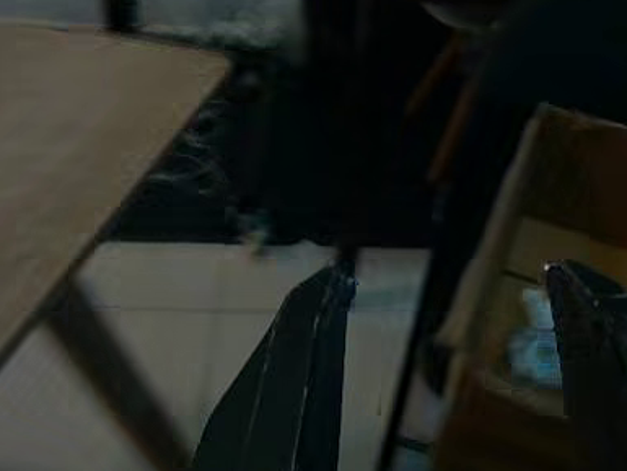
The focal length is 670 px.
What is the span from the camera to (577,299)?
9.6 centimetres

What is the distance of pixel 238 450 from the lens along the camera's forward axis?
74mm

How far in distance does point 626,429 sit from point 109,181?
35.9 centimetres

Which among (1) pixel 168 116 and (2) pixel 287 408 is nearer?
(2) pixel 287 408

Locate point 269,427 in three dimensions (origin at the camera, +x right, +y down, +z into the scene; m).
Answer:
(-0.005, 0.021, 0.075)

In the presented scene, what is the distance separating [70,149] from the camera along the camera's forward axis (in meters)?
0.419

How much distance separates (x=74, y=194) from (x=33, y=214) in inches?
0.96

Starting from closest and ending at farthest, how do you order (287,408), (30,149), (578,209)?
(287,408), (30,149), (578,209)

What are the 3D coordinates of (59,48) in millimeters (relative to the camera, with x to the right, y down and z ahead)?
(-195, -145, 523)

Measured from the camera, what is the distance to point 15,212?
37.2 centimetres

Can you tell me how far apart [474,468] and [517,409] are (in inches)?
3.65

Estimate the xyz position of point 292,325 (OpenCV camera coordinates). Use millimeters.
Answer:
(-3, 12, 91)

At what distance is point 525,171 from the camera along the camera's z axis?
0.712 metres

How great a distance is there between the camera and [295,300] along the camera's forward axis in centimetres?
9.7

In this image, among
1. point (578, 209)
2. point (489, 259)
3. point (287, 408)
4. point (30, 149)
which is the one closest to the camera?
point (287, 408)

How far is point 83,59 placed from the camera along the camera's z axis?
0.510m

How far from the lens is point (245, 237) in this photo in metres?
1.362

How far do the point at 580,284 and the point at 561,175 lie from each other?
0.784m

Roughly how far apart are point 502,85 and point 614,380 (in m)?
0.772

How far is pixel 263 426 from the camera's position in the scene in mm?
76

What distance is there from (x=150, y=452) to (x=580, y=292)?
674mm

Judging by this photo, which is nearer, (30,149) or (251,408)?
(251,408)

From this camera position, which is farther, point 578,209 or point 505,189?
point 578,209
